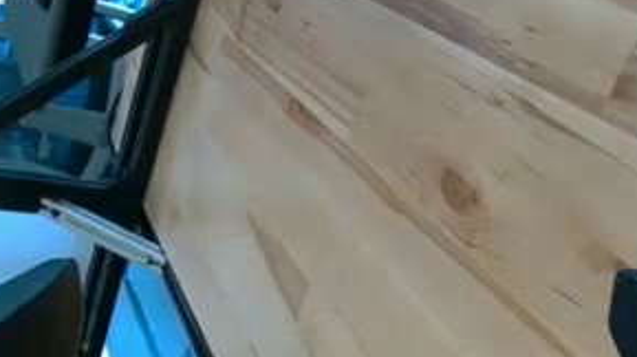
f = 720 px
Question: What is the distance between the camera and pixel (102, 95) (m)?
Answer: 1.084

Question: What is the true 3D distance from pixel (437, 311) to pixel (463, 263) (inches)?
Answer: 1.2

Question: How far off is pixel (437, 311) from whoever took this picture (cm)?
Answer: 37.0

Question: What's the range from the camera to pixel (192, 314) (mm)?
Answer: 650

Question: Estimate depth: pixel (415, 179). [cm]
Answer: 39.9

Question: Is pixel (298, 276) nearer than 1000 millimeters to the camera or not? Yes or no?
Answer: yes

